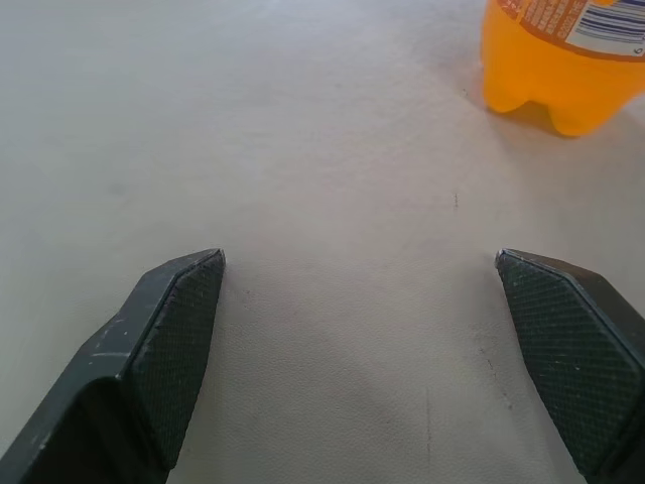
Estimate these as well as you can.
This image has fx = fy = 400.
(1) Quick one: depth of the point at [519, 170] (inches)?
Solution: It's about 4.8 inches away.
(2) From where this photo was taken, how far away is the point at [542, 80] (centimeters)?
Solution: The depth is 11.5 centimeters.
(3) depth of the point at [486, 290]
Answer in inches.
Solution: 4.0 inches from the camera.
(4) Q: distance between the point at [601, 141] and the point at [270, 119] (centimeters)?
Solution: Approximately 10.9 centimeters.
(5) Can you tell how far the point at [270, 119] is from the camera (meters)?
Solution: Roughly 0.130 meters from the viewpoint.
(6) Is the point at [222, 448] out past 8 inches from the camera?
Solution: No
